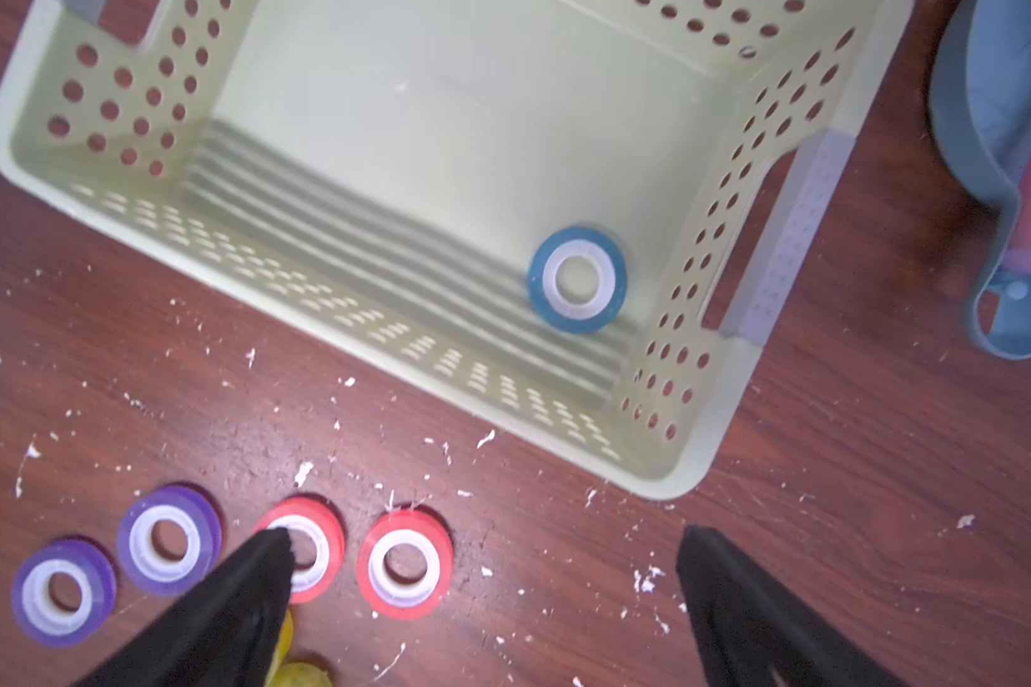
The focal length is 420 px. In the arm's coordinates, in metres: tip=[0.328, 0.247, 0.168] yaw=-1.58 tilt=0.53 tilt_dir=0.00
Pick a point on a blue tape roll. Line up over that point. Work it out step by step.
Blue tape roll: at (582, 242)
Where the gripper would land: (478, 427)
Error right in the picture ~ 0.057 m
Error up in the picture ~ 0.099 m
Picture right, in the arm's axes = (cos(yaw), sin(yaw)) = (cos(-1.58), sin(-1.58)) = (-0.009, -1.000)
Picture up, in the arm's axes = (-sin(yaw), cos(yaw)) = (1.000, -0.009)
Move = error right * picture right + error up * picture up = 0.057 * (-0.009, -1.000) + 0.099 * (1.000, -0.009) = (0.098, -0.058) m
Target = tip + move = (0.328, 0.247) + (0.098, -0.058) = (0.426, 0.189) m
Length of the move = sqrt(0.098**2 + (-0.058)**2) = 0.114 m
Lined up before the move (within 0.02 m)? 0.114 >= 0.02, so no
